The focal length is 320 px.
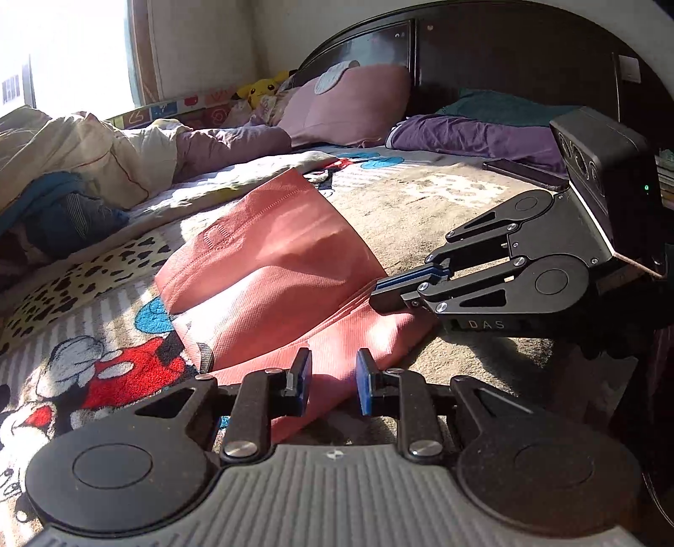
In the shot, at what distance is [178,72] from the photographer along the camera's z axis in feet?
4.533

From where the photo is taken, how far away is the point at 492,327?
0.140m

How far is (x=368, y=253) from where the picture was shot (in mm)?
246

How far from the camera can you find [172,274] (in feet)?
0.795

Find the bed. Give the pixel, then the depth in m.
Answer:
(442, 210), 0.348 m

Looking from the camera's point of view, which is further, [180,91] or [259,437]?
[180,91]

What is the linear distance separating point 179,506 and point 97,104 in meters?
1.993

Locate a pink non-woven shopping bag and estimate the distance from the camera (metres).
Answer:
(270, 270), 0.230 metres

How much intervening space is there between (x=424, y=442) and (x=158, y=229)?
52.8 cm

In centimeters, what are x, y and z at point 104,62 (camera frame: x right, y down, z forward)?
(-131.2, -124.5, 110.3)

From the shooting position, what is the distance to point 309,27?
1291mm

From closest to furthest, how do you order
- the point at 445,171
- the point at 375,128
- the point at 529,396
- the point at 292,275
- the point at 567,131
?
the point at 567,131 < the point at 529,396 < the point at 292,275 < the point at 445,171 < the point at 375,128

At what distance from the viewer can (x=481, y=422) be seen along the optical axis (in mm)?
65

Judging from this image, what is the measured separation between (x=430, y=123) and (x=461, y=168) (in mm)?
262

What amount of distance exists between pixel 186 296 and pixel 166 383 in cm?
7.7

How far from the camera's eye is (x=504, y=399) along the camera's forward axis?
0.077 metres

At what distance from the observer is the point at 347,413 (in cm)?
15.2

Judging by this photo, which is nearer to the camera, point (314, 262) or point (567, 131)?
point (567, 131)

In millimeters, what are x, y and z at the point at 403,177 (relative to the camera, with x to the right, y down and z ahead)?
(120, -174, 506)
